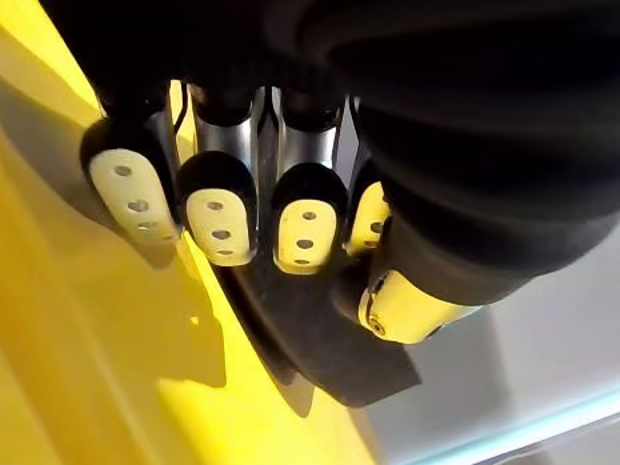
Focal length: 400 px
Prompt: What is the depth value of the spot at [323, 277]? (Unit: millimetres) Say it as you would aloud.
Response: One hundred thirty-four millimetres.

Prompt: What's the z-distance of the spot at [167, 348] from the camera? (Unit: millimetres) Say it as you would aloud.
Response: One hundred eighteen millimetres.

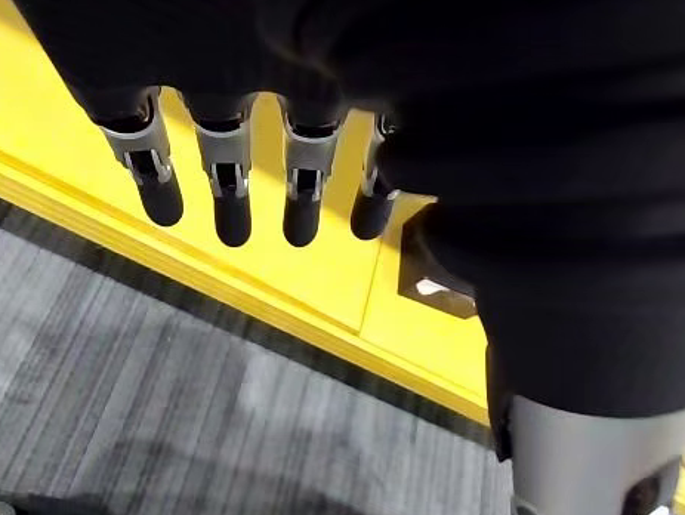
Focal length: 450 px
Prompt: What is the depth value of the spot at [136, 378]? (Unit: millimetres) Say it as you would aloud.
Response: Five hundred forty-two millimetres.

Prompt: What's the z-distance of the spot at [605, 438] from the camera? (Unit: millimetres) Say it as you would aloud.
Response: One hundred four millimetres.

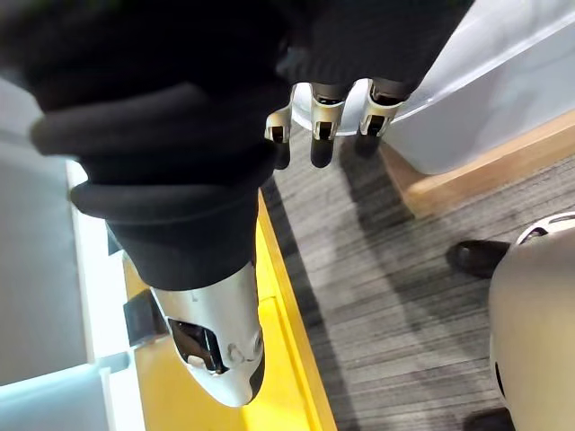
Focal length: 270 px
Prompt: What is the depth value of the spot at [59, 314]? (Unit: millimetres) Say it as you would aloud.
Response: Eight hundred seventy-eight millimetres.

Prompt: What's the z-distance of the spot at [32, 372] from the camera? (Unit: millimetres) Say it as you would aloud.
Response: Seven hundred sixty-eight millimetres.

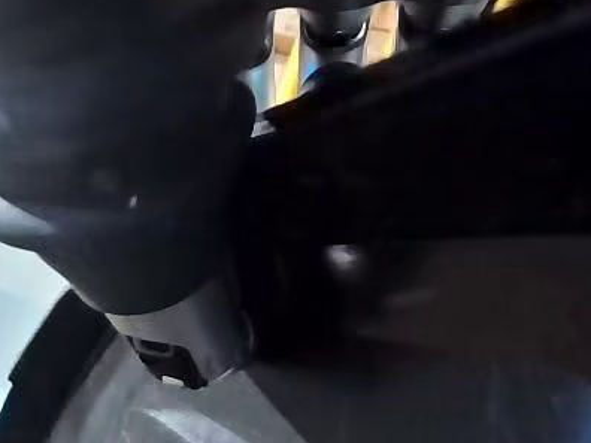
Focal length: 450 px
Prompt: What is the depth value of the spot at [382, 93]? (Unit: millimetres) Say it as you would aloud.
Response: Sixty-three millimetres.

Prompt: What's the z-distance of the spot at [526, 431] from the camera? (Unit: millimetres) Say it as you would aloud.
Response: Seventy-five millimetres.

